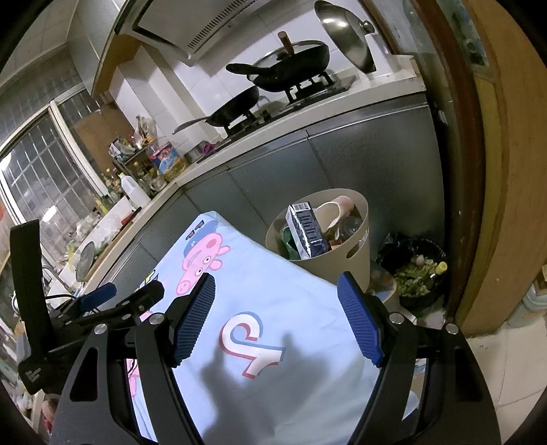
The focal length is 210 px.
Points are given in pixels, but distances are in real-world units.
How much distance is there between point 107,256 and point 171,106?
1.08 meters

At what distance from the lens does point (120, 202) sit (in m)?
1.17

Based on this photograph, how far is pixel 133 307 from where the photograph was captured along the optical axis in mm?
120

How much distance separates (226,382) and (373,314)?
241 millimetres

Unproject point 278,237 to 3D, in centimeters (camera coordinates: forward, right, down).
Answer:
(45.5, 0.8, 2.8)

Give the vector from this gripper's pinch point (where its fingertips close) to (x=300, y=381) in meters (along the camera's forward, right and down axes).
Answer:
(0.050, 0.026, 0.133)

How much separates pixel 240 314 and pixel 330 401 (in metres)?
0.18

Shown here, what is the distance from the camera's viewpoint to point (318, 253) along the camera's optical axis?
1.174 ft

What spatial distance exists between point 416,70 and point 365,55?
0.20 m

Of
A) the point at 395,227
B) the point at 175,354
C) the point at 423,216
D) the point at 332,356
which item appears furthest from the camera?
the point at 395,227

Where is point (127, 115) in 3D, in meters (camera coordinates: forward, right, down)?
(1.192, -1.161, -0.849)

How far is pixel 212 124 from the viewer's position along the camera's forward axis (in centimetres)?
90.1

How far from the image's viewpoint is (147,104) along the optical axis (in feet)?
3.61

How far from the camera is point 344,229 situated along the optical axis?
38.7cm

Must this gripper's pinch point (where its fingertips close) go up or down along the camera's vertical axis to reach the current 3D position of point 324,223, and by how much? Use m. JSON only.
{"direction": "up", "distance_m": 0.038}

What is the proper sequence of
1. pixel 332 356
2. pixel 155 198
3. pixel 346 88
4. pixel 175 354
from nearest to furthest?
pixel 175 354
pixel 332 356
pixel 346 88
pixel 155 198

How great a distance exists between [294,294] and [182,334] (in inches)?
8.32

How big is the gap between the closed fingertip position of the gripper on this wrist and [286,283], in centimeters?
16.7

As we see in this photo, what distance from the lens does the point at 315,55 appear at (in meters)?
0.52

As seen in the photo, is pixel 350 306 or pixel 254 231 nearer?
pixel 350 306

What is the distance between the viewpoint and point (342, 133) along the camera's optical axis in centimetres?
52.4

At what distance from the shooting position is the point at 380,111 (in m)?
0.43

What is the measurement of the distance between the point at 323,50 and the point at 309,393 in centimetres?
84.5

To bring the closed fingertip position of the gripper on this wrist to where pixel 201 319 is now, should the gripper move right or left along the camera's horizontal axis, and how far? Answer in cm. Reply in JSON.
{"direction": "left", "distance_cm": 4.0}

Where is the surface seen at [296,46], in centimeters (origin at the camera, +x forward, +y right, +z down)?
(46.5, 6.6, -53.6)

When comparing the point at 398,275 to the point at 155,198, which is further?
the point at 155,198

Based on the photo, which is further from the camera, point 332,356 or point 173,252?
point 173,252
